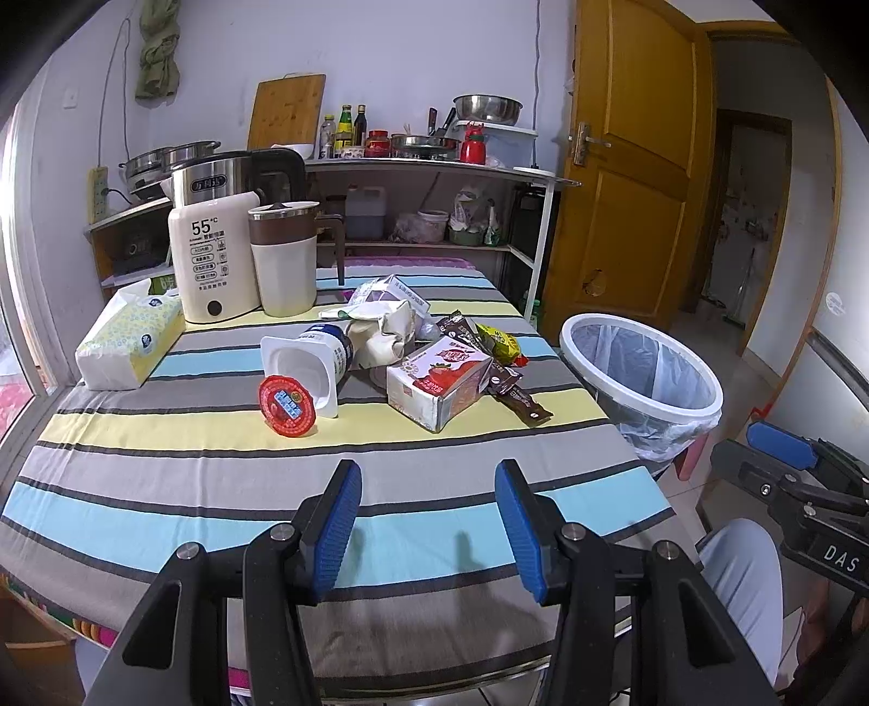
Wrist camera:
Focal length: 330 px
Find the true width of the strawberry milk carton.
79 millimetres
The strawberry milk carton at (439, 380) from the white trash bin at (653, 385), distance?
403 millimetres
